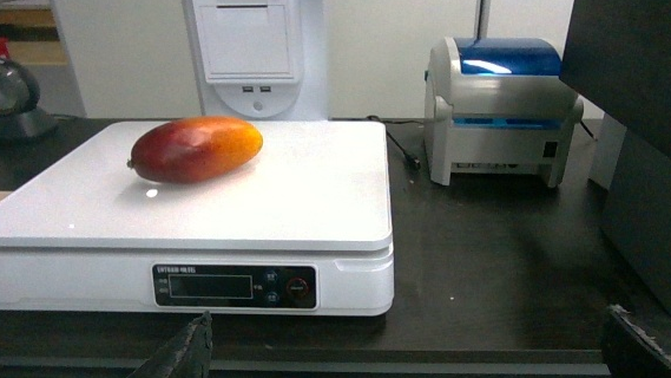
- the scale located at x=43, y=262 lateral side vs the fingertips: Left.
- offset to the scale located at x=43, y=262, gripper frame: 10.5 inches to the left; 5.9 inches down; 9.3 inches forward.
